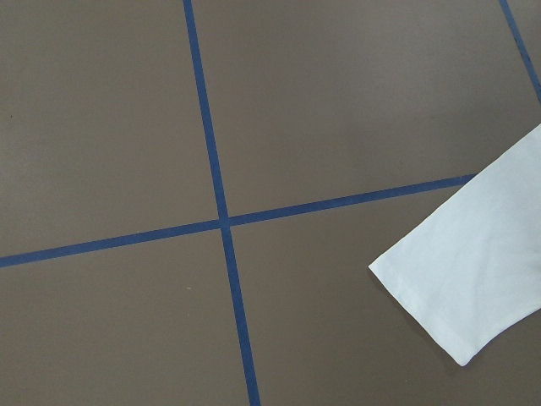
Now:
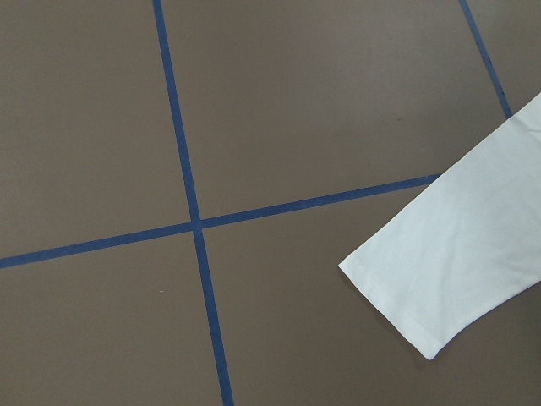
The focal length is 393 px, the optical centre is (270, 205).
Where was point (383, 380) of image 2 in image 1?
[413, 385]
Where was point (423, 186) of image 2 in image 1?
[458, 187]
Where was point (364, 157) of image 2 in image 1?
[396, 156]
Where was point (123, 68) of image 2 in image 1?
[152, 63]
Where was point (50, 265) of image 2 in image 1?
[79, 259]
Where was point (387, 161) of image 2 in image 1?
[420, 159]
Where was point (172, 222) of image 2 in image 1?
[200, 219]
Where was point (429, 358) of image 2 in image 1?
[462, 364]
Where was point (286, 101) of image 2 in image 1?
[316, 97]
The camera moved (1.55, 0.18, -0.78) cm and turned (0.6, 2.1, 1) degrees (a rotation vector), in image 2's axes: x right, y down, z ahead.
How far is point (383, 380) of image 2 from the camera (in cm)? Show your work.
Same point in image 1: (413, 385)
Lens distortion: small
Corrected for the turn = (413, 385) rotated by (-0.6, -2.1, -1) degrees = (401, 385)
Parallax in x = 401 - 383 = 18 px
Pixels from centre = 401 - 270 = 131 px
Depth = (focal length * move right - pixels from centre * move ahead) / parallax = (393 * 1.55 - 131 * (-0.78)) / 18 = (609.15 - (-102.18)) / 18 = 711.33 / 18 = 39.5 cm
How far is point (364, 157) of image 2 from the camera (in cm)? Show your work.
Same point in image 1: (396, 156)
Lens distortion: small
Corrected for the turn = (396, 156) rotated by (-0.6, -2.1, -1) degrees = (379, 159)
Parallax in x = 379 - 364 = 15 px
Pixels from centre = 379 - 270 = 109 px
Depth = (focal length * move right - pixels from centre * move ahead) / parallax = (393 * 1.55 - 109 * (-0.78)) / 15 = (609.15 - (-85.02)) / 15 = 694.17 / 15 = 46.3 cm
